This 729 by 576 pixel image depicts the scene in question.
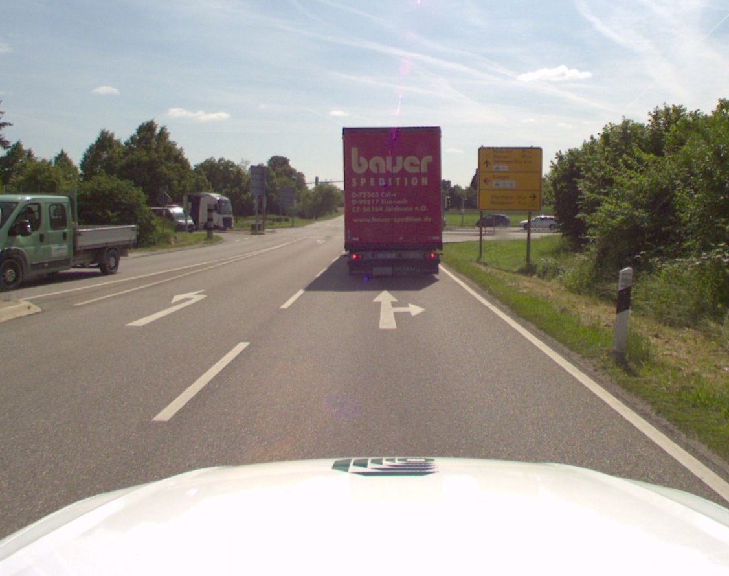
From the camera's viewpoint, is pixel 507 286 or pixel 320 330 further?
pixel 507 286

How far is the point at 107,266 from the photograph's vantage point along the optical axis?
18.4m

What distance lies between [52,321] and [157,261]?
46.2 feet

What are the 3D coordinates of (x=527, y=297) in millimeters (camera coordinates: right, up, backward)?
(3030, -125, -11690)

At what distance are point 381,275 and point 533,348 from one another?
940 cm

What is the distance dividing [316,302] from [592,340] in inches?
223

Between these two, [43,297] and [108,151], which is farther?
[108,151]

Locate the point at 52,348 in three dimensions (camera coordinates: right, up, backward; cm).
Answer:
(-365, -67, -753)

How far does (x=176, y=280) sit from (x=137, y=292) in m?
2.57

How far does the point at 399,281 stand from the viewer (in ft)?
51.3

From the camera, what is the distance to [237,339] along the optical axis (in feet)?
27.2

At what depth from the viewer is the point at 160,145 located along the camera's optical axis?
54.0m

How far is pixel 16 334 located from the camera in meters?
8.35

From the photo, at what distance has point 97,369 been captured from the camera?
6.57 m

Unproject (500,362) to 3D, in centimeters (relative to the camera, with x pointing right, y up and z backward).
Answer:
(148, -76, -687)

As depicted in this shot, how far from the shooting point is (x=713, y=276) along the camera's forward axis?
414 inches

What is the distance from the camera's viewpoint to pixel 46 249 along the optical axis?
49.4ft

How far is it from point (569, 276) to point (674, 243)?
11.9 ft

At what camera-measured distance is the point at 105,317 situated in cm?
984

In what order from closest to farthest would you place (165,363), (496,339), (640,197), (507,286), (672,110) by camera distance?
1. (165,363)
2. (496,339)
3. (507,286)
4. (640,197)
5. (672,110)

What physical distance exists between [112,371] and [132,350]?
99 cm

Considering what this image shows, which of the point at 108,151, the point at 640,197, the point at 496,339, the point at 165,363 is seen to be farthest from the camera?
the point at 108,151

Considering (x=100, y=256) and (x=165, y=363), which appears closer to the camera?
(x=165, y=363)
